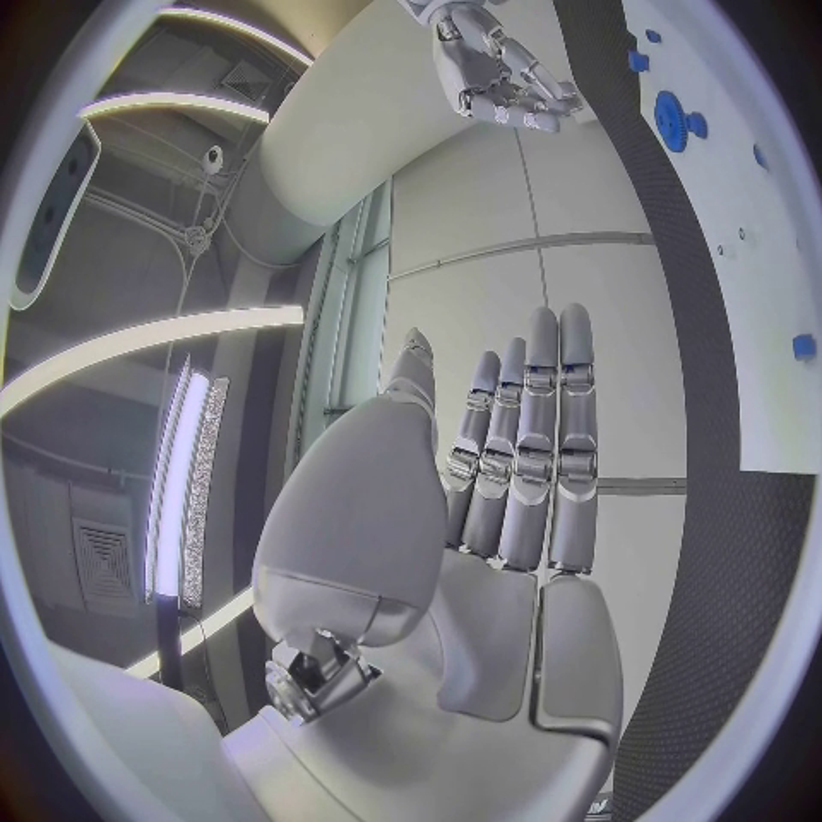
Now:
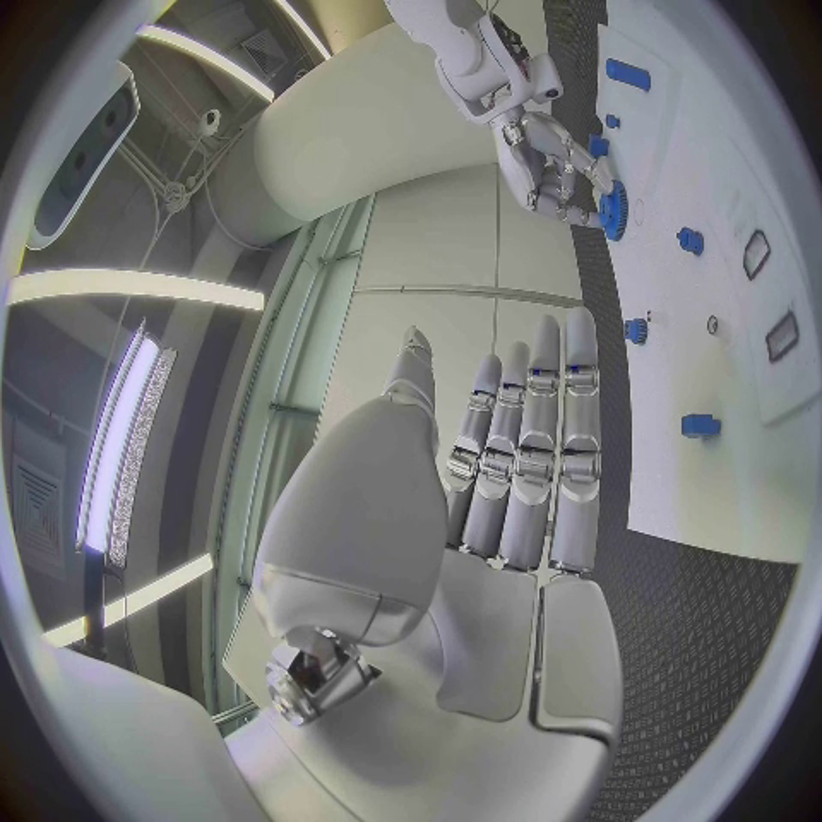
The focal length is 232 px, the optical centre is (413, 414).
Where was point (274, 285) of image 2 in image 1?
[310, 295]
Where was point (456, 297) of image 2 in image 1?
[497, 258]
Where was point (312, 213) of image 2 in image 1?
[332, 216]
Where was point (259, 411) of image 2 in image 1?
[315, 420]
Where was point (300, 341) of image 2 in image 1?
[345, 343]
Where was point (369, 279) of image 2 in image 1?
[402, 264]
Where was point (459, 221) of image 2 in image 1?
[484, 180]
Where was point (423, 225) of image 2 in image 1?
[448, 194]
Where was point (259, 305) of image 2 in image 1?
[299, 318]
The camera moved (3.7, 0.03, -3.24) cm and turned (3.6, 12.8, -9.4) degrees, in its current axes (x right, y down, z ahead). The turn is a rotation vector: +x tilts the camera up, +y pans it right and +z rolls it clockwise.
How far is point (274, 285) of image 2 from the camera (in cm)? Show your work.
Same point in image 1: (310, 295)
Lens distortion: too large to triangulate
Estimated depth ~ 128.2 cm
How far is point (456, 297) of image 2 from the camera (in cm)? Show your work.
Same point in image 1: (497, 258)
Lens distortion: too large to triangulate
Estimated depth ~ 102.4 cm
